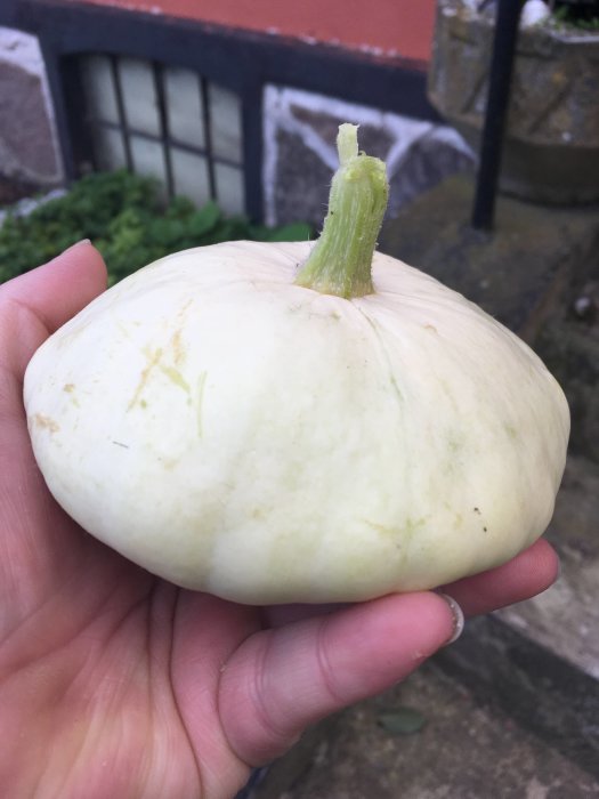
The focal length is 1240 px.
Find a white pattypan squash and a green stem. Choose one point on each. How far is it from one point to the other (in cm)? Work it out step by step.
White pattypan squash: at (299, 418), depth ≈ 29.2 cm
Green stem: at (348, 223), depth ≈ 31.2 cm
Difference in the image plane ≈ 5.0 cm
Depth difference = 31.2 − 29.2 = 2.0 cm
Total distance = √(difference in the image plane² + depth difference²) = √(5.0² + 2.0²) = 5.4 cm
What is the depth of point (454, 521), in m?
0.29
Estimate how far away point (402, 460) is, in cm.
29.2
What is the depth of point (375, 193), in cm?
31.1
